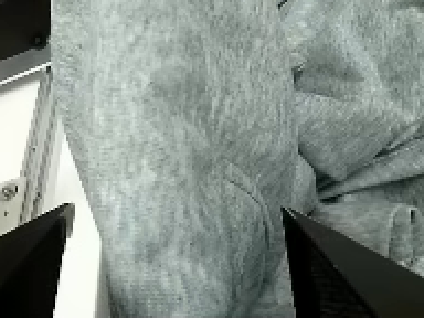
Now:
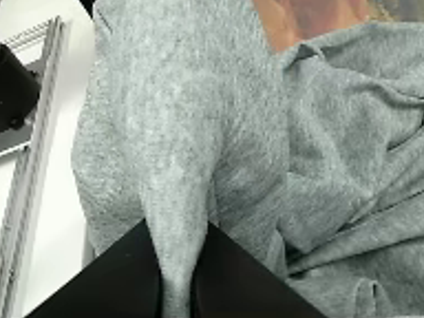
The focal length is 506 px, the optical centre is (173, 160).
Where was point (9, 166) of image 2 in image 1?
[33, 86]
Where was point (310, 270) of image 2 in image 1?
[344, 195]
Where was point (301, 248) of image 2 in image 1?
[336, 176]
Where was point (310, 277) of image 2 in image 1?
[343, 202]
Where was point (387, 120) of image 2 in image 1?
out of view
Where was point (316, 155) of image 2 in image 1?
[354, 77]
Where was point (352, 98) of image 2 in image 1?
[397, 14]
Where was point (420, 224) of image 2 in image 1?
out of view
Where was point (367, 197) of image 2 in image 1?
[409, 122]
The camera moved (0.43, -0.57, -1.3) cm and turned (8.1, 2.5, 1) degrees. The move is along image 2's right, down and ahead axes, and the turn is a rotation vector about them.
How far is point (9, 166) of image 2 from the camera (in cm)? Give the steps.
In image 1: (33, 86)
Lens distortion: small
Without the rotation = (33, 86) rotated by (-8.1, -2.5, -1) degrees = (10, 160)
Parallax in y = 160 - 166 = -6 px, too small to triangulate
Depth by eye ≈ 65.5 cm
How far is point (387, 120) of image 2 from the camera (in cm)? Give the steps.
In image 1: out of view, so can't triangulate
Depth by eye ≈ 37.6 cm
